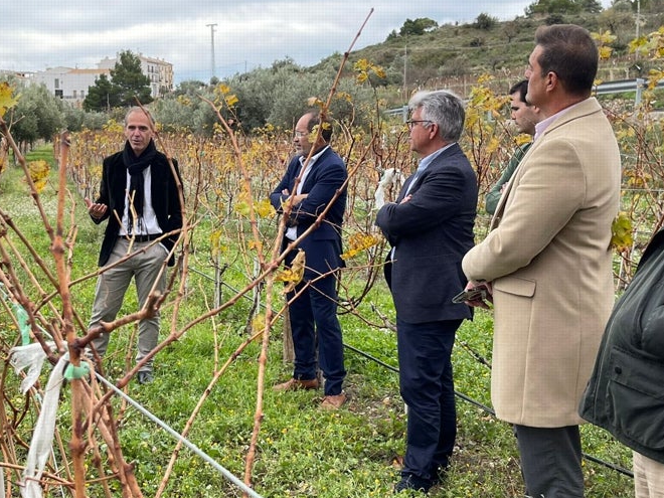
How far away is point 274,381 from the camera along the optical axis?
5.24 metres

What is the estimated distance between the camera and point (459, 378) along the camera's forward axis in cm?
526

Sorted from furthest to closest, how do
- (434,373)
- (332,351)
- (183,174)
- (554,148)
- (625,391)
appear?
(183,174) → (332,351) → (434,373) → (554,148) → (625,391)

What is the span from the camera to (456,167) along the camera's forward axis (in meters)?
3.50

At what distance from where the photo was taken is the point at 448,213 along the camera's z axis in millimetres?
3517

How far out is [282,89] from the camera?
23516 mm

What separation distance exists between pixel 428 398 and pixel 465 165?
1136 mm

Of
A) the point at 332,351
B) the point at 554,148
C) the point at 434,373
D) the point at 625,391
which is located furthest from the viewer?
the point at 332,351

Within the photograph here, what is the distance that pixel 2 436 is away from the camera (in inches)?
74.0

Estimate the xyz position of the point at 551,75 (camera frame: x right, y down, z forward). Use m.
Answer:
(0.79, -0.63, 2.75)

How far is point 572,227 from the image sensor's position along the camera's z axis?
2.76 metres

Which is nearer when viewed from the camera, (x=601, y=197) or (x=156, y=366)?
(x=601, y=197)

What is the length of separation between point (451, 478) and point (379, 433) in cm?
71

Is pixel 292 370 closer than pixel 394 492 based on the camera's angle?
No

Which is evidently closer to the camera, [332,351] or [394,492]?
[394,492]

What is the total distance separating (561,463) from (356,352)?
3.01 meters

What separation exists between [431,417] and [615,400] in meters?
1.43

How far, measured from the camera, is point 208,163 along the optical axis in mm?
12044

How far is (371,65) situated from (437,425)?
2.50m

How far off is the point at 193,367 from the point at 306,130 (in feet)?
6.60

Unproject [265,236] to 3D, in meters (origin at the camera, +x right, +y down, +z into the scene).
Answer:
(-0.90, -0.16, 9.38)

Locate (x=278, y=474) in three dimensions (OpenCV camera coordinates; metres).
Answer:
(-0.30, 1.23, 3.85)

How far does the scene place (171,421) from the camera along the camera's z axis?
457 cm
